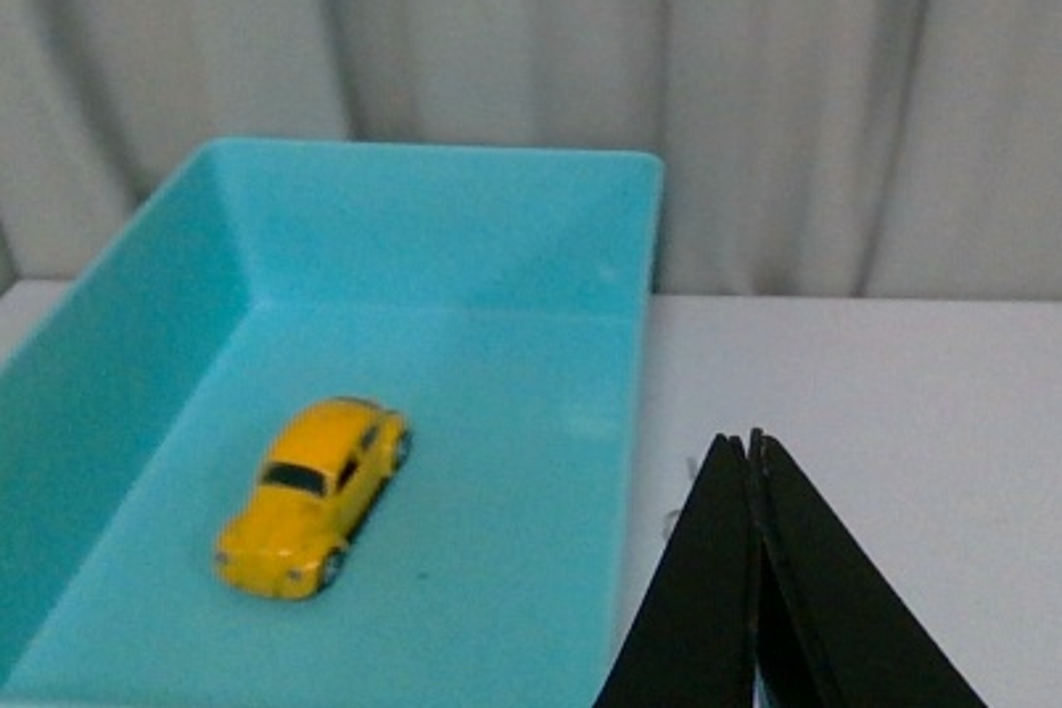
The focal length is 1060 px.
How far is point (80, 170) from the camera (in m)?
0.57
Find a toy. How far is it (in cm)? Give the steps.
Location: (342, 450)
Edges: (256, 593), (367, 401)
Apparent size = √((367 − 256)² + (593 − 401)²) = 222 px
Physical size ≈ 9.0 cm
Depth = focal length × physical size ÷ apparent size = 1060 × 9.0 ÷ 222 = 43.0 cm
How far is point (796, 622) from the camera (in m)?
0.07
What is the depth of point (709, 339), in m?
0.58
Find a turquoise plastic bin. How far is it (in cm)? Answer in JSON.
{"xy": [25, 656], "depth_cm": 40.3}
